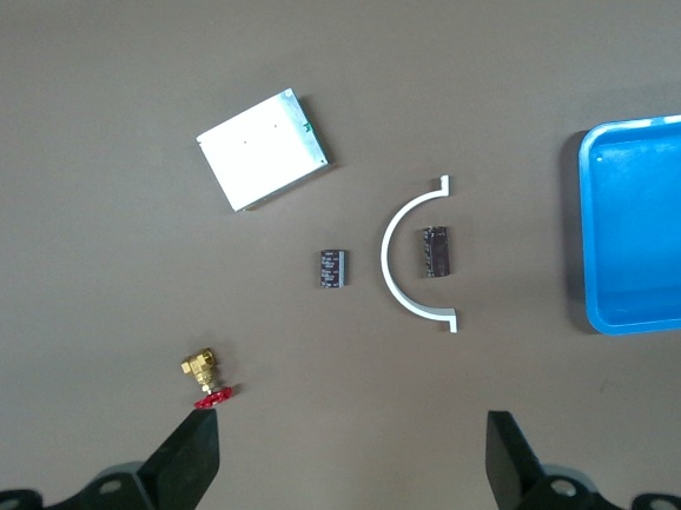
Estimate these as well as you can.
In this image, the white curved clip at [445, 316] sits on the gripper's right.
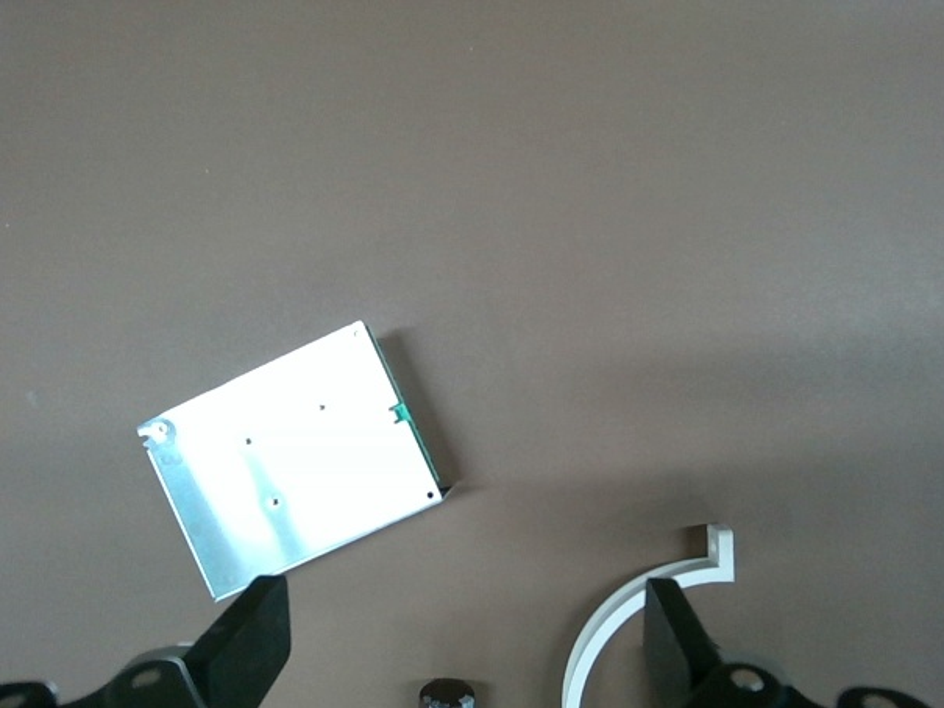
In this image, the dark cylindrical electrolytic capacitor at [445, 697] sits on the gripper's left.
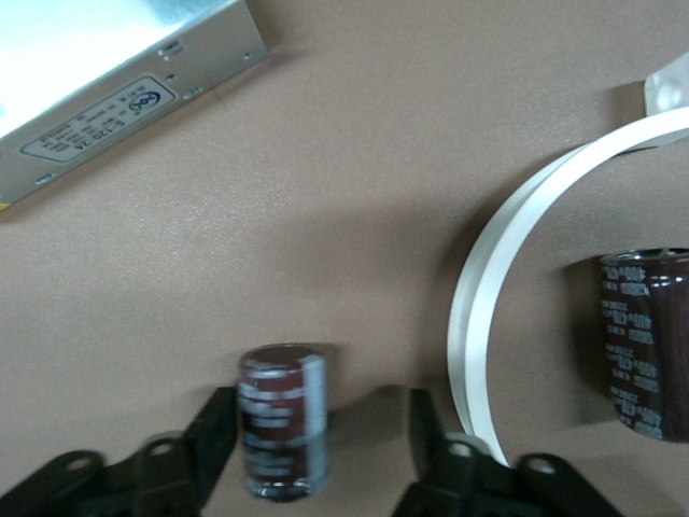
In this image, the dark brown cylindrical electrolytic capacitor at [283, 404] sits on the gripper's left.
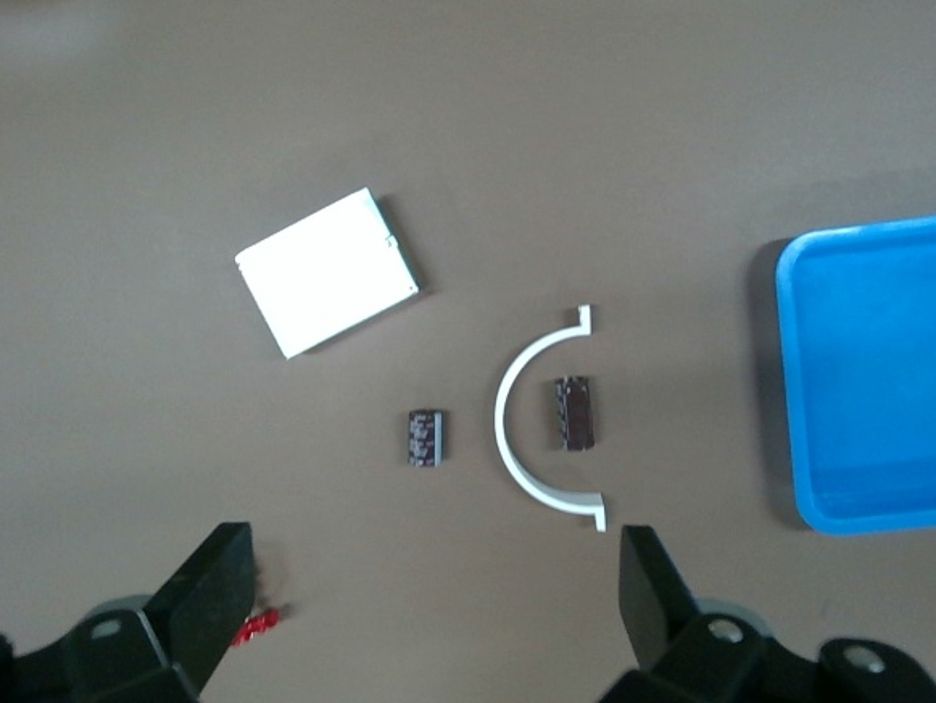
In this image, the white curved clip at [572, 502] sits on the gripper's right.
